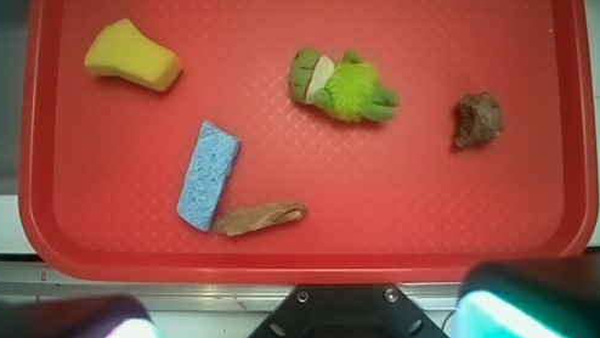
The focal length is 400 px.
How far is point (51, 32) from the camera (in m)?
0.280
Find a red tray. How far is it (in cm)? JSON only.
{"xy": [311, 260], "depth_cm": 27.4}
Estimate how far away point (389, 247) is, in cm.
28.2
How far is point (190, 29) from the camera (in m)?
0.288
